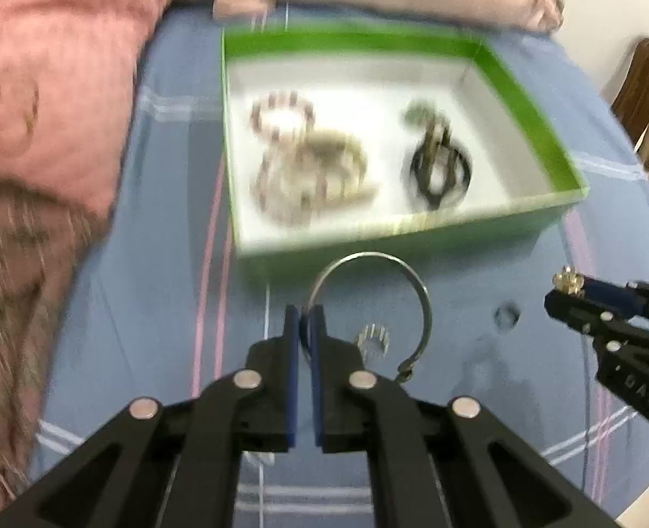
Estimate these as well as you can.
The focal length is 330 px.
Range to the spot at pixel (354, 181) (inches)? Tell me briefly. 10.4 inches.
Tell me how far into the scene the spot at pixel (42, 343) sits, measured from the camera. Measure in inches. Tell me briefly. It's about 6.7 inches away.
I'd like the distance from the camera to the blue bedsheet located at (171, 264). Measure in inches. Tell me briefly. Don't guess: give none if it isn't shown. It's about 8.9 inches away.
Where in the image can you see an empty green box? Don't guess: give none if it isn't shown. none
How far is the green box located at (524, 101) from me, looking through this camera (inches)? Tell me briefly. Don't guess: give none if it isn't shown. The camera is 9.9 inches from the green box located at (524, 101).
